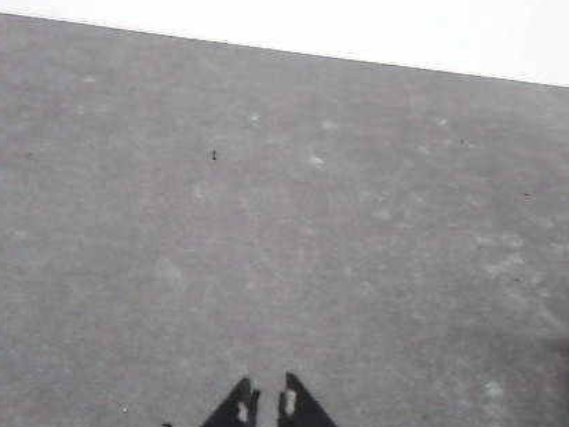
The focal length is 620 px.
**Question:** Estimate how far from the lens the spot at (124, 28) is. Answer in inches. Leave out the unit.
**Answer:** 27.2

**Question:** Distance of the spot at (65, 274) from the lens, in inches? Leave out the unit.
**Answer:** 12.6

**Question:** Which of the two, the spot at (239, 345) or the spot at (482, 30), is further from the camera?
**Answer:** spot at (482, 30)

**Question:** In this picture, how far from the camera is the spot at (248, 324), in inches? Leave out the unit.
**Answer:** 12.2

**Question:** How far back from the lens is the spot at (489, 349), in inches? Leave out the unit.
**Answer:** 12.7

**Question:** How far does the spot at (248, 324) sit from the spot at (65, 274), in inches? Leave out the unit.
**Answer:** 3.9

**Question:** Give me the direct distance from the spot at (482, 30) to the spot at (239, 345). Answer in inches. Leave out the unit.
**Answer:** 21.4

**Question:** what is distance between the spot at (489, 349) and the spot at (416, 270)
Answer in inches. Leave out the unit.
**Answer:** 2.7

